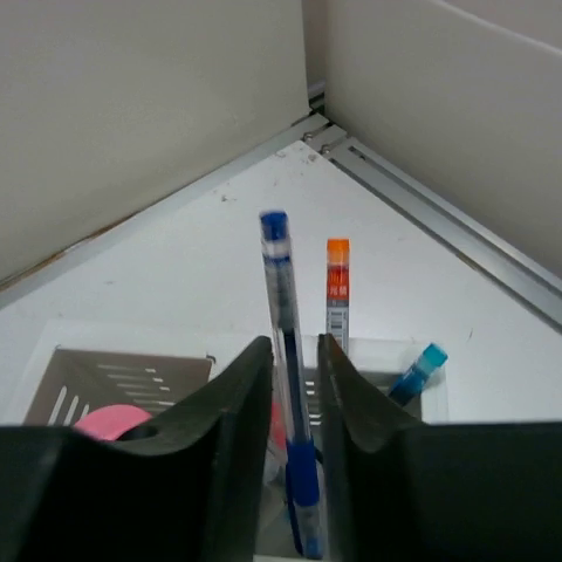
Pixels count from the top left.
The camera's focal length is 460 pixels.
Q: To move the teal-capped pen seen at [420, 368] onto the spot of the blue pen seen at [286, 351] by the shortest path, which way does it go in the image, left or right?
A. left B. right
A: A
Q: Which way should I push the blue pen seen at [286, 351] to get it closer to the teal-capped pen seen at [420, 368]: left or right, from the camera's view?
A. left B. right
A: B
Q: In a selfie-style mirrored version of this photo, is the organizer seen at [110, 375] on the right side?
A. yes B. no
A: A
